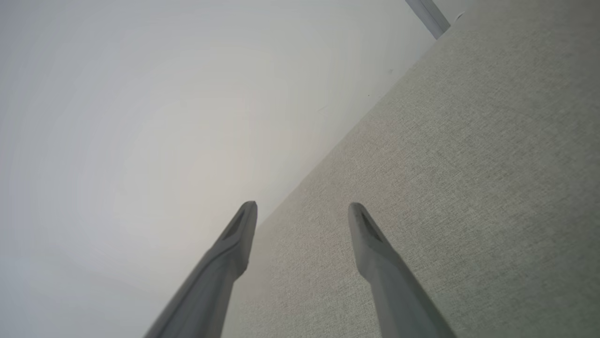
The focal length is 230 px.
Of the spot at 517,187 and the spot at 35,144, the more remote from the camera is the spot at 35,144.
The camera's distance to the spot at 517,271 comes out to 127 mm.
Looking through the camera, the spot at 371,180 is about 267 mm away.
